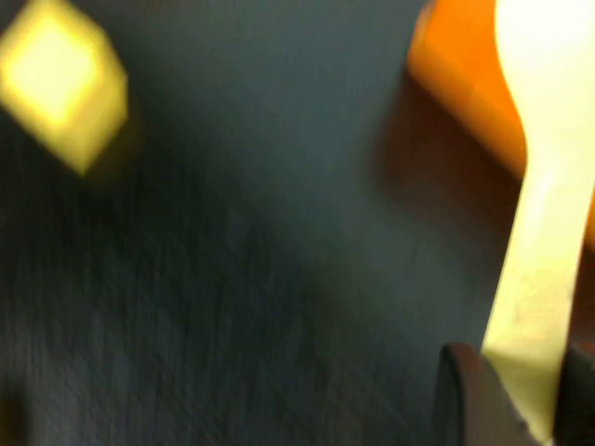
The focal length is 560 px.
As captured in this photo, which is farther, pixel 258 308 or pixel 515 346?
pixel 258 308

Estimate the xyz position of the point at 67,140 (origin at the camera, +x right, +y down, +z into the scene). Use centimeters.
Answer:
(-10.7, -4.4, 26.6)

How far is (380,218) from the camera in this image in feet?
0.92

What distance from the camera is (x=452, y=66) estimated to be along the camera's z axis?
290mm

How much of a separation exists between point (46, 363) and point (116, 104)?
0.417ft

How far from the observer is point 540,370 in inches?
3.90

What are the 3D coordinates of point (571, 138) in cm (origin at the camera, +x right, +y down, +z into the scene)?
(5.0, -1.7, 10.2)

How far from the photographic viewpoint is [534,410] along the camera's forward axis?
0.10 meters

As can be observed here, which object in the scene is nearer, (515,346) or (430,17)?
(515,346)

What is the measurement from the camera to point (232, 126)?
0.29 metres

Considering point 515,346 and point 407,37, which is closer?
point 515,346

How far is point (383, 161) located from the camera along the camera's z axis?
0.29 m

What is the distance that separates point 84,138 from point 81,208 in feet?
0.11

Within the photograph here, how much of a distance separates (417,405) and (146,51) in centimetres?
22.0

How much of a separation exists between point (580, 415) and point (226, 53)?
0.24 meters

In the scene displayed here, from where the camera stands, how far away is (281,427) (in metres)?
0.26

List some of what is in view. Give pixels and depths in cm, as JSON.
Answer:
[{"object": "spoon", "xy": [539, 242], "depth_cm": 10.3}, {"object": "yellow cube", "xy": [60, 78], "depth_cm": 24.4}]

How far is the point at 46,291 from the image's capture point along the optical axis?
0.868 ft
